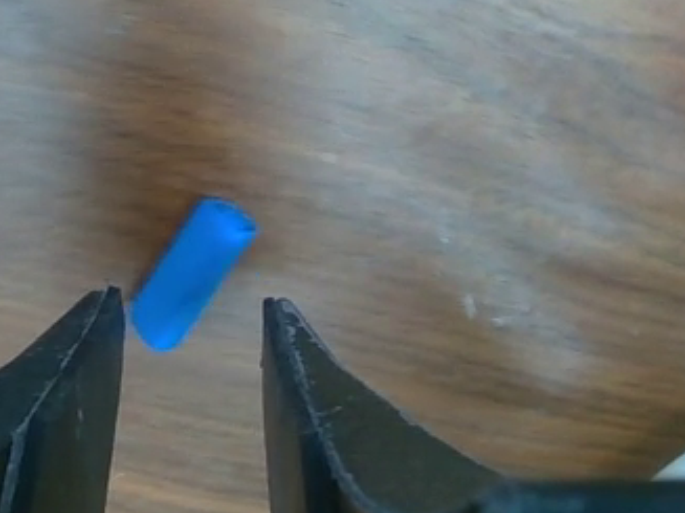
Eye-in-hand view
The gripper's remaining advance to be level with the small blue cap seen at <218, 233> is 1.7cm.
